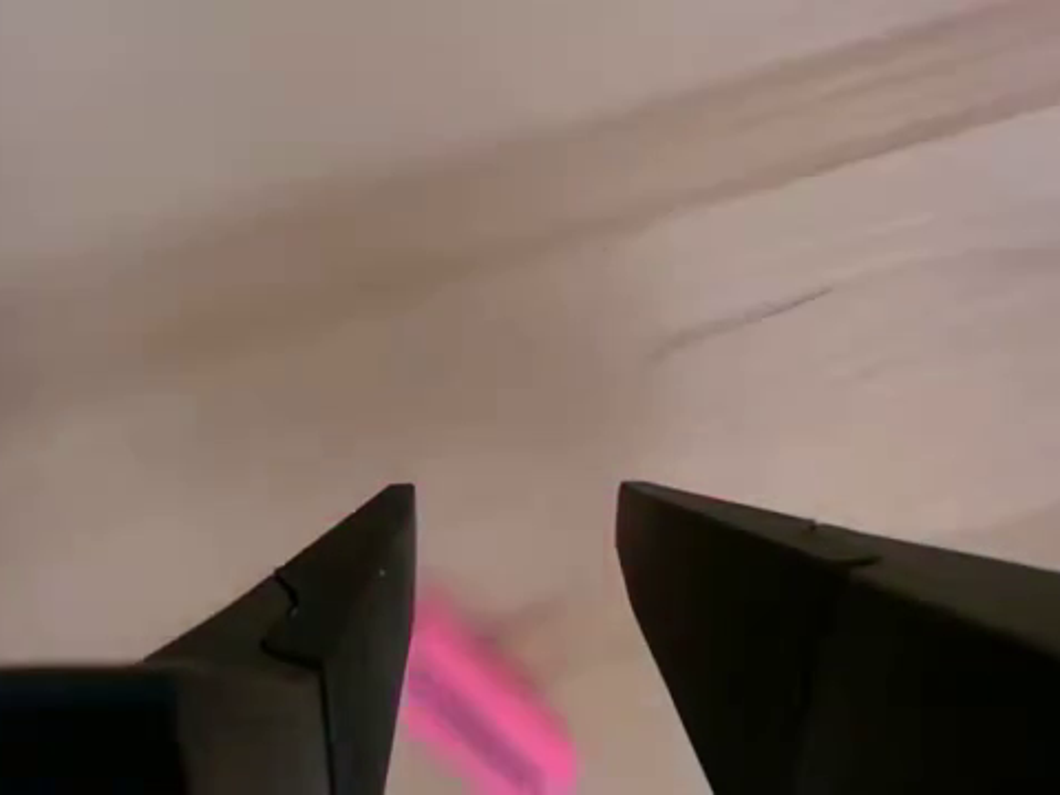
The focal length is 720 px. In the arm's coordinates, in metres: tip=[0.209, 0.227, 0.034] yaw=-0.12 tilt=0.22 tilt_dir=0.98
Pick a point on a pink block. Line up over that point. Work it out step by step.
Pink block: pixel (480, 705)
Spot straight below the gripper: (484, 444)
Offset right in the picture ≈ -0.001 m
Offset up in the picture ≈ -0.061 m
Picture right, in the arm's axes = (cos(yaw), sin(yaw)) = (cos(-0.12), sin(-0.12)) = (0.993, -0.120)
Picture up, in the arm's axes = (-sin(yaw), cos(yaw)) = (0.120, 0.993)
Move = offset right × picture right + offset up × picture up = -0.001 × (0.993, -0.120) + (-0.061) × (0.120, 0.993) = (-0.008, -0.060) m
Target = tip + move = (0.209, 0.227) + (-0.008, -0.060) = (0.201, 0.167) m
Length of the move = √((-0.008)² + (-0.060)²) = 0.061 m
Lined up before the move (within 0.02 m)? 0.061 ≥ 0.02, so no
